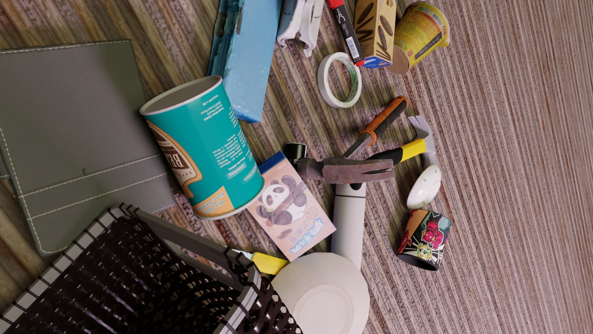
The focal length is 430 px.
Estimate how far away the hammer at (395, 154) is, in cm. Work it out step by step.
Edges: (349, 184), (434, 157)
True size parallel to the image plane: about 16.4 cm
Size in pixels = sqrt((434 - 349)^2 + (184 - 157)^2) = 89 px
Distance = focal length * true size / size in pixels = 430 * 16.4 / 89 = 79.2 cm
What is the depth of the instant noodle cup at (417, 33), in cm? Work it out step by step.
Edges: (412, 3), (412, 67)
True size parallel to the image plane: about 12.1 cm
Size in pixels = 67 - 3 = 64 px
Distance = focal length * true size / size in pixels = 430 * 12.1 / 64 = 81.3 cm
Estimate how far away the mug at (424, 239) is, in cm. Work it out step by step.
Edges: (434, 211), (416, 266)
True size parallel to the image plane: about 11.7 cm
Size in pixels = sqrt((434 - 416)^2 + (266 - 211)^2) = 58 px
Distance = focal length * true size / size in pixels = 430 * 11.7 / 58 = 86.7 cm
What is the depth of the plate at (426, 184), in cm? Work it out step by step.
Edges: (437, 165), (410, 209)
True size parallel to the image plane: about 10.5 cm
Size in pixels = sqrt((437 - 410)^2 + (209 - 165)^2) = 52 px
Distance = focal length * true size / size in pixels = 430 * 10.5 / 52 = 86.8 cm
